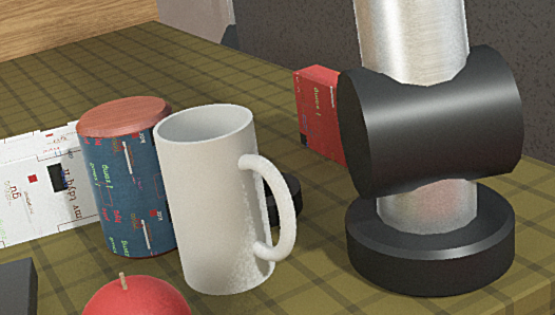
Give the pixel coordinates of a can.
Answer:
(128, 175)

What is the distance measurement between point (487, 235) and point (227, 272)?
0.168 m

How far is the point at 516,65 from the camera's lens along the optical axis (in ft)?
2.708

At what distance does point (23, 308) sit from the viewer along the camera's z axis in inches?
17.93

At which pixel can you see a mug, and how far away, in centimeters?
[222,198], 44.7 centimeters

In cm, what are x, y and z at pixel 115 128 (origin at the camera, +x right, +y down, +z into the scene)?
(-11.5, -2.1, 48.6)

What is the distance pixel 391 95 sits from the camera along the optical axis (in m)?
0.415

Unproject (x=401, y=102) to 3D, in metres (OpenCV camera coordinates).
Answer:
(0.072, -0.032, 0.414)

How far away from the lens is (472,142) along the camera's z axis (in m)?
0.418

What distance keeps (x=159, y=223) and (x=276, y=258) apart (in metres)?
0.108

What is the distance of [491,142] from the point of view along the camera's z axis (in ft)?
1.378

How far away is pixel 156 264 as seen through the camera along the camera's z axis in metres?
0.523

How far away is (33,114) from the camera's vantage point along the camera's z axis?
0.888 metres

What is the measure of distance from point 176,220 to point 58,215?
16.5 centimetres

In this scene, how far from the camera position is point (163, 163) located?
451 mm

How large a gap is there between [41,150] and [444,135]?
330mm
